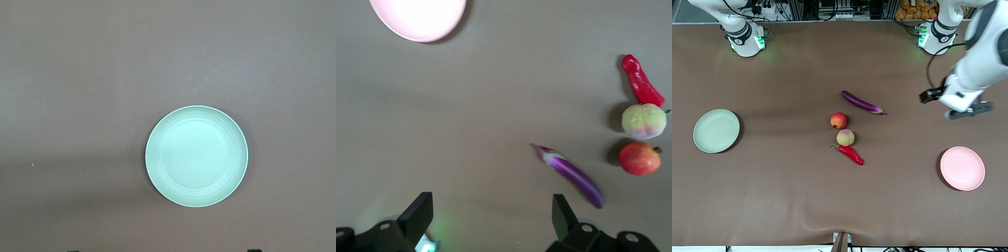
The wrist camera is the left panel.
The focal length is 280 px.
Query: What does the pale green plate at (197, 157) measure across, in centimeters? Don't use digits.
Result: twenty-three centimetres
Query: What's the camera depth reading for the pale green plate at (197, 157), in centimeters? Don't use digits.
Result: sixty-three centimetres
